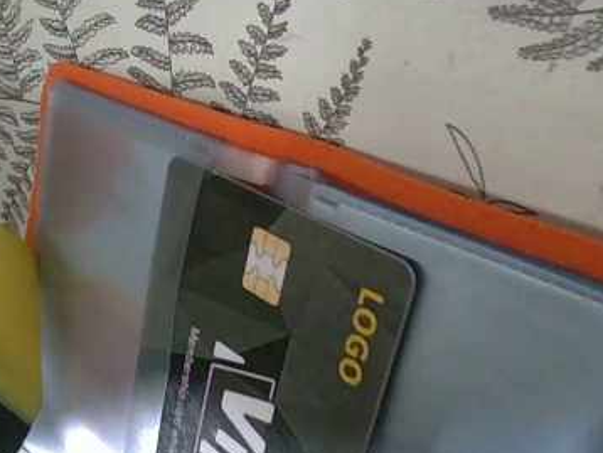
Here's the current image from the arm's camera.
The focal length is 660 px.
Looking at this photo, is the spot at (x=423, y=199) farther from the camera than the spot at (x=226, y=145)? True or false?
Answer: False.
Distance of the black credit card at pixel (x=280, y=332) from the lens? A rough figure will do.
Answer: The depth is 12 centimeters.
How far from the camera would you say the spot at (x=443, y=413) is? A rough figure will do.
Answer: The depth is 10 centimeters.
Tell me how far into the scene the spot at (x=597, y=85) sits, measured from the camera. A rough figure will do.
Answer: Its depth is about 9 centimeters.
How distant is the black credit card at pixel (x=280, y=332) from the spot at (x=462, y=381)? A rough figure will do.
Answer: My estimate is 3 centimeters.
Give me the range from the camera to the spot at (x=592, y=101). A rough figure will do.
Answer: About 9 centimeters from the camera.
